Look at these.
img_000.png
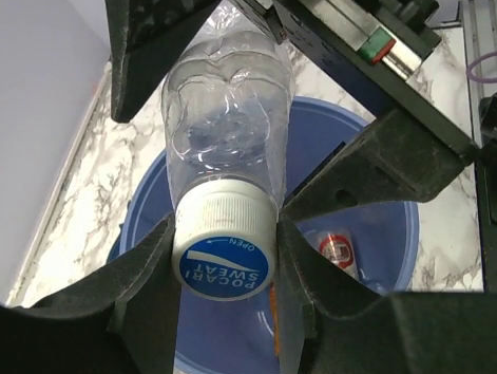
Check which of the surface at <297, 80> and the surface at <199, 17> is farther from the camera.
surface at <297, 80>

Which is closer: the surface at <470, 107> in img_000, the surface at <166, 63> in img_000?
surface at <166, 63> in img_000

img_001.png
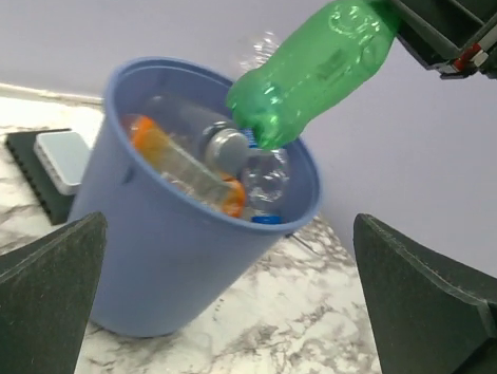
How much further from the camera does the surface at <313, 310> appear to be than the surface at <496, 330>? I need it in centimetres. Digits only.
65.7

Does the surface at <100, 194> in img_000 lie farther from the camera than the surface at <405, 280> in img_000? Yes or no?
Yes.

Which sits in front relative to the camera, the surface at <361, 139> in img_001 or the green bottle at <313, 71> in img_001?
green bottle at <313, 71> in img_001

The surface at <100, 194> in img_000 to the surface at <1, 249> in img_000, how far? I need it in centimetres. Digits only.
19.0

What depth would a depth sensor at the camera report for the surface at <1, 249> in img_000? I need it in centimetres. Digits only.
72.5

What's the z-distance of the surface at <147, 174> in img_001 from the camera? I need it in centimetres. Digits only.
32.2

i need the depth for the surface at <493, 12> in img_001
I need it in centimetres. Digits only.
24.9

